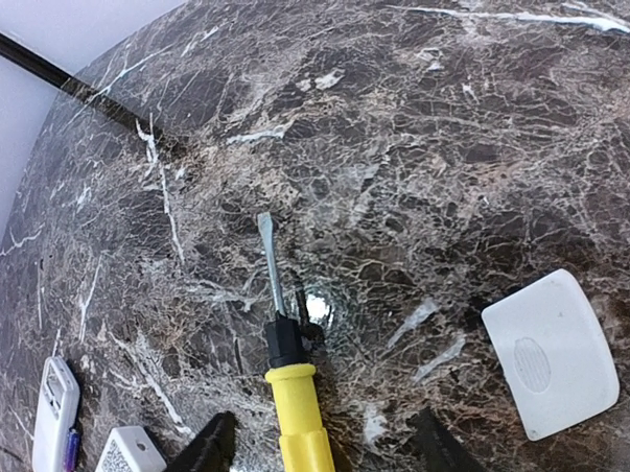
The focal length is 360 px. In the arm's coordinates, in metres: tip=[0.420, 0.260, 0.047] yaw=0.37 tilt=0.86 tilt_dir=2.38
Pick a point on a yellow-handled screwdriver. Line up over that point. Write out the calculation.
Yellow-handled screwdriver: at (305, 444)
Spot straight below the gripper: (366, 416)
Error right in the image ~ -0.018 m
Error up in the image ~ -0.009 m
Image right, in the arm's axes = (cos(yaw), sin(yaw)) = (cos(0.37), sin(0.37)) = (0.932, 0.362)
Image up, in the arm's axes = (-sin(yaw), cos(yaw)) = (-0.362, 0.932)
Move = error right * image right + error up * image up = -0.018 * (0.932, 0.362) + (-0.009) * (-0.362, 0.932) = (-0.014, -0.015) m
Goal = tip + move = (0.420, 0.260) + (-0.014, -0.015) = (0.406, 0.245) m
Length of the move = sqrt((-0.014)**2 + (-0.015)**2) = 0.021 m
Lined up before the move (within 0.02 m)? 0.021 >= 0.02, so no
